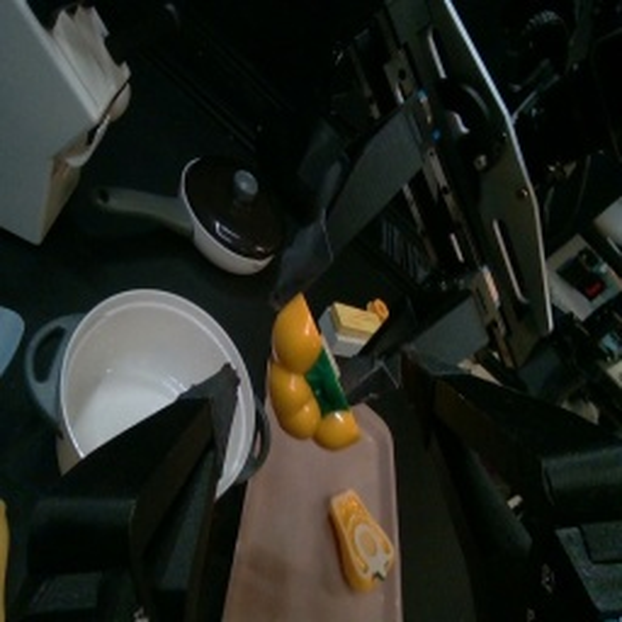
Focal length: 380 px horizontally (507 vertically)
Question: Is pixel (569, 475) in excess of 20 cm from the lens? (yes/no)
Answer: No

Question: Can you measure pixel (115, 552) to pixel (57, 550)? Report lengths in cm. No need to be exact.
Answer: 1

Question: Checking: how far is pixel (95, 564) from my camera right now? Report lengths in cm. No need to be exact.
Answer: 7

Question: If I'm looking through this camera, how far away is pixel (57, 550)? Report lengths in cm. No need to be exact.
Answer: 7

